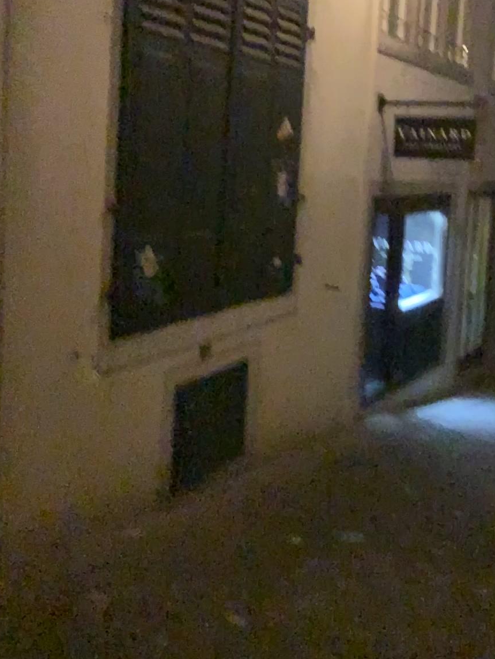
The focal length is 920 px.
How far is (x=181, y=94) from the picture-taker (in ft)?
15.6

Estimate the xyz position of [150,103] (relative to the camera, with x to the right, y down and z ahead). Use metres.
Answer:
(-0.50, -1.16, 4.65)

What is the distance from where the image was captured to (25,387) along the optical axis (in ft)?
13.5

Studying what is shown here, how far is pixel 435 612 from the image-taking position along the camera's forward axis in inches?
159

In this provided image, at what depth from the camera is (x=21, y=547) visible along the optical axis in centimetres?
399

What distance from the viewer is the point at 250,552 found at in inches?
163

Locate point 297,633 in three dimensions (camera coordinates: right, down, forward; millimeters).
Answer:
(200, 1196, 3749)

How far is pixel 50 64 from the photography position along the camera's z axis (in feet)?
12.8

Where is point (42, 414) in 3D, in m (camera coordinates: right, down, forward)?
(-0.93, 0.38, 4.25)

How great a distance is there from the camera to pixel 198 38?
4781 mm

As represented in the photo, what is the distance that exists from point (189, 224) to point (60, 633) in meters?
2.24

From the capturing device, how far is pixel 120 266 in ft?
15.3

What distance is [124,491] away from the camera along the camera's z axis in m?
4.87
